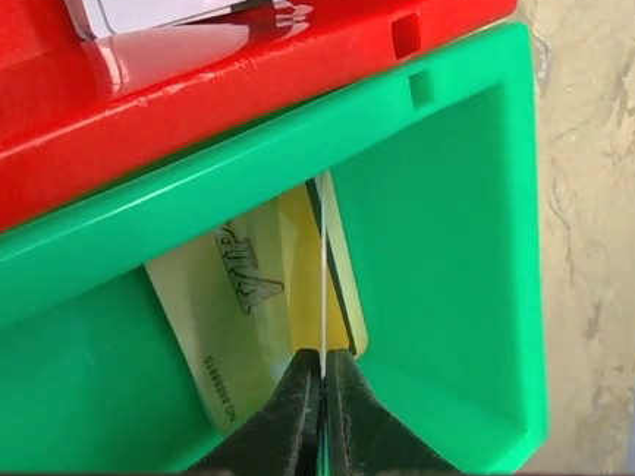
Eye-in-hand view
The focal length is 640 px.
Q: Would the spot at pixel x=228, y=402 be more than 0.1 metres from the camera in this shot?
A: Yes
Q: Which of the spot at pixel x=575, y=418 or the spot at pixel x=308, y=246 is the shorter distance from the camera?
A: The spot at pixel x=308, y=246, I think.
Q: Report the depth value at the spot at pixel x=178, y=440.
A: Approximately 0.194 metres.
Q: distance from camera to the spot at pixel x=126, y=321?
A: 0.176 metres from the camera.
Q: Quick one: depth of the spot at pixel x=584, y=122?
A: That's 0.307 metres.
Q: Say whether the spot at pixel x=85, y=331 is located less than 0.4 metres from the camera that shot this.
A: Yes
